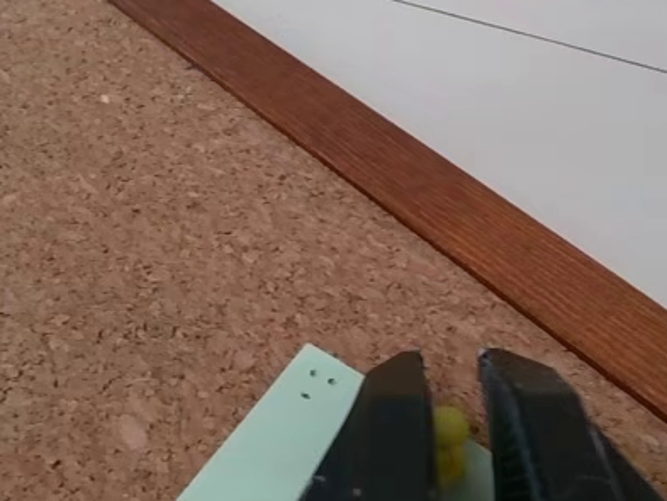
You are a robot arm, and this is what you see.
<question>Find the depth of the yellow pushpin at <450, 430>. No need to be exact.</question>
<answer>about 95 mm</answer>
<question>What's the range from the camera to point <465, 486>? No need to be exact.</question>
<answer>about 95 mm</answer>
<question>depth of point <540, 316>
No need to be exact.</question>
<answer>about 113 mm</answer>
<question>So how far away from us is point <221, 206> in this picture? No need to be exact.</question>
<answer>about 135 mm</answer>
<question>From where this photo was taken, how far away is point <666, 95>? No need to be exact.</question>
<answer>about 163 mm</answer>
<question>i need the depth for point <384, 131>
No need to be exact.</question>
<answer>about 143 mm</answer>
